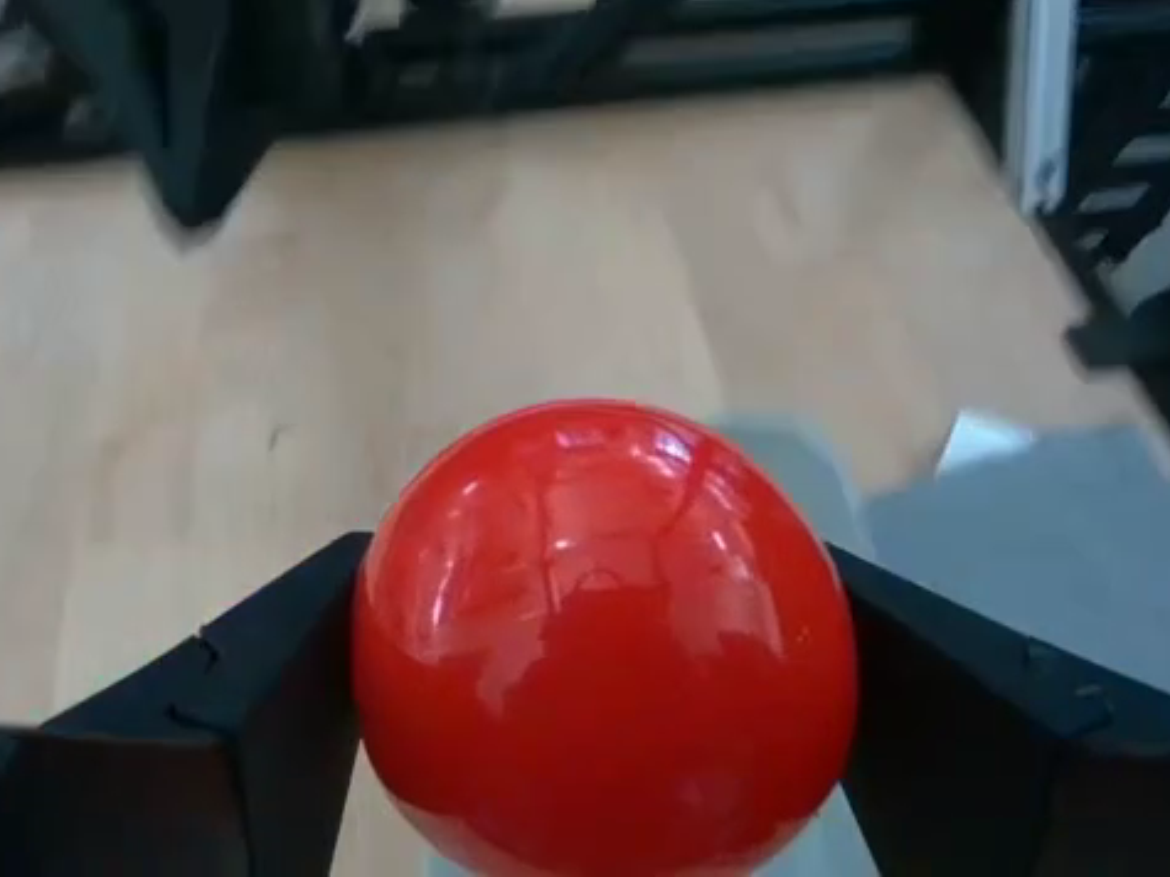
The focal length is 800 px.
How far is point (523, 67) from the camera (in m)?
0.423
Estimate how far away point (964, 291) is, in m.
0.370
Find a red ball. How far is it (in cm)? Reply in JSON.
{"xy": [607, 656], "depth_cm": 7.0}
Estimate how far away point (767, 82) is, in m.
0.436
